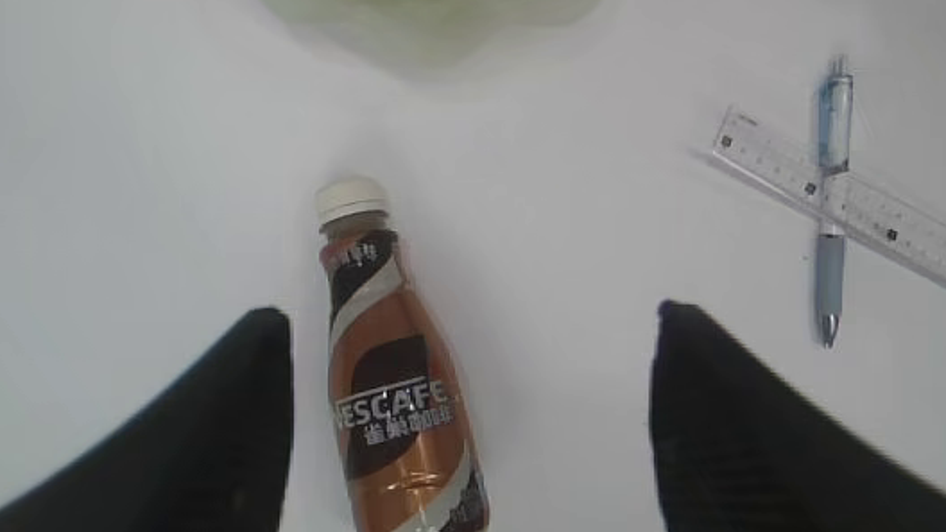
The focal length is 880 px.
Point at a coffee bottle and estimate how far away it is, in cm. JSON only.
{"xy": [402, 427], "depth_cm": 36.7}
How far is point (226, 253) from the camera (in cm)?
42.9
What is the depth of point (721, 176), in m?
0.45
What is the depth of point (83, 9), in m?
0.44
